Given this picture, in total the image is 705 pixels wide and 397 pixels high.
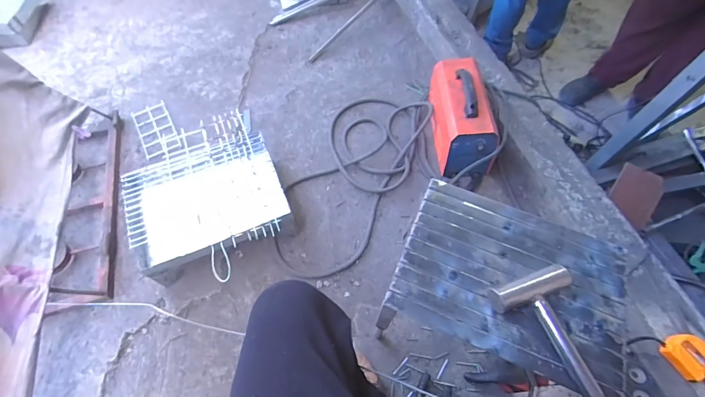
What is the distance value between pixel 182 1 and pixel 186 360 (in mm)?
1577

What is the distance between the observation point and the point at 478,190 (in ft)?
3.603

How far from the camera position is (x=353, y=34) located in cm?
147.9

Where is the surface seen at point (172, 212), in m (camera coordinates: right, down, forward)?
(-0.470, 0.037, 0.904)

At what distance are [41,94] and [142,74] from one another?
391 millimetres

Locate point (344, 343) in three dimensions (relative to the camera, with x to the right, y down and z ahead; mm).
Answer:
(-12, 215, 518)

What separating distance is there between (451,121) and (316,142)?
45.4cm

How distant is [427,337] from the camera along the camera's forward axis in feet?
2.935

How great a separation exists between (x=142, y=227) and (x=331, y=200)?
0.525 m

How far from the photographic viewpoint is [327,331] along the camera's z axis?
1.622ft

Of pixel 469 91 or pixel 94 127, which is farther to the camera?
pixel 94 127

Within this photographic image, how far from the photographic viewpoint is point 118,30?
59.18 inches

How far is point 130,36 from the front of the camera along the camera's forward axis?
4.885 ft

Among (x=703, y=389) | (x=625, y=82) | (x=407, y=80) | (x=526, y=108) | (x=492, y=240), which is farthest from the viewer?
(x=625, y=82)

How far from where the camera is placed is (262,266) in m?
0.980

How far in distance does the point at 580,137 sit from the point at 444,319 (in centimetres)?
139.4

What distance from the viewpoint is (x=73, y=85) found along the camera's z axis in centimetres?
133.9

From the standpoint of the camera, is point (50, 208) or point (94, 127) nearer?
point (50, 208)

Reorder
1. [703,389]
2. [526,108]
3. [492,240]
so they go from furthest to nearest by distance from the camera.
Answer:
[526,108] → [703,389] → [492,240]

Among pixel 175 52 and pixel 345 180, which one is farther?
pixel 175 52

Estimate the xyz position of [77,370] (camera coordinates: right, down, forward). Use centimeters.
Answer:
(-66.7, 41.8, 84.4)

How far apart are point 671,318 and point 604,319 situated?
1.573 feet

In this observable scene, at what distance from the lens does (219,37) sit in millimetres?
1461
